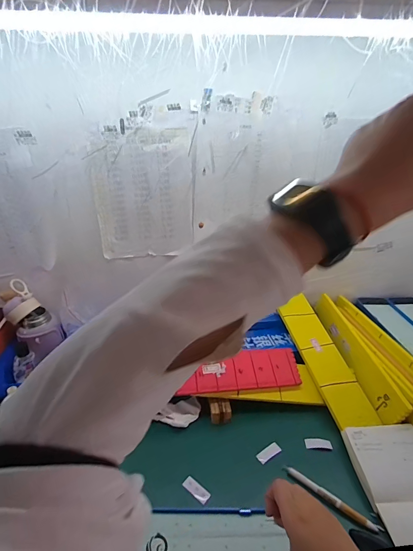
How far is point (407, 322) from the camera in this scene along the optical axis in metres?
0.810

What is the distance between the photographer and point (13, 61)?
542mm

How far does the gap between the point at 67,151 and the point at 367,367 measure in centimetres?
76.4

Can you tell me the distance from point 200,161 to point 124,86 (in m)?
0.199

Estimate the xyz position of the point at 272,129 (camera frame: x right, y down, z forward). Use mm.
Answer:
(144, -317, 683)

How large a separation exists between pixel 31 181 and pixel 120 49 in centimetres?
30.3

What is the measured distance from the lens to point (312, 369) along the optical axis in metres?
0.677

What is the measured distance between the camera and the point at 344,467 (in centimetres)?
54.6

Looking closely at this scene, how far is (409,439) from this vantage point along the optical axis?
0.543 metres

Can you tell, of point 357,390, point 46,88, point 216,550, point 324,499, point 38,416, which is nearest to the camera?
point 38,416

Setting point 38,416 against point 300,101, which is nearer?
point 38,416

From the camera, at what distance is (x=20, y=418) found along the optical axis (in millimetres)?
160

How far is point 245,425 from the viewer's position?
0.617 meters

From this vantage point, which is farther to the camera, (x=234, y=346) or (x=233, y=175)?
(x=233, y=175)

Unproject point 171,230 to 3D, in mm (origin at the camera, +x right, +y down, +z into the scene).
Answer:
(-79, -103, 725)

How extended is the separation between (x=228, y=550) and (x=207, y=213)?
1.960ft

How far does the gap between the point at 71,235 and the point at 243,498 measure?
1.968 feet

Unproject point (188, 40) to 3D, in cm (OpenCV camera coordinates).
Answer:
(-3.2, -42.1, 56.3)

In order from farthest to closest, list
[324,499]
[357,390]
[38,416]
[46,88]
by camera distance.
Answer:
[357,390] > [46,88] > [324,499] > [38,416]

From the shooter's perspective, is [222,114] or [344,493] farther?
[222,114]

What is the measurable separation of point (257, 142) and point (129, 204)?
30.9 cm

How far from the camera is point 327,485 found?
52.4cm

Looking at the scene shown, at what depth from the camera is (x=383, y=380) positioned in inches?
24.66
